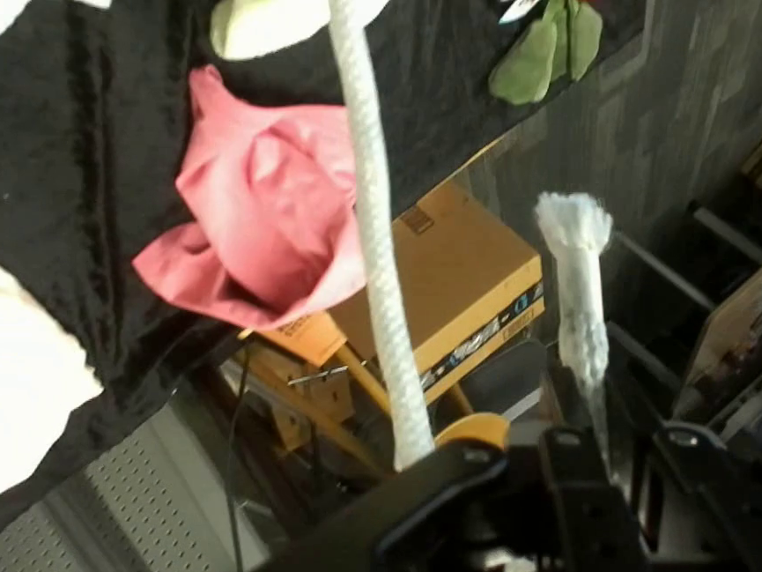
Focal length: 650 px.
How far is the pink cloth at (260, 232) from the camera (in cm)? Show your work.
True size ≈ 17.1 cm
Endpoints: (233, 322), (299, 106)
Size in the image = √((299 − 233)² + (322 − 106)²) = 226 px
Distance = focal length × true size / size in the image = 650 × 17.1 / 226 = 49.2 cm
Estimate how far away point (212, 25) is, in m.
0.41
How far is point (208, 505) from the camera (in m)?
1.05
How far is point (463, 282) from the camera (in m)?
1.07
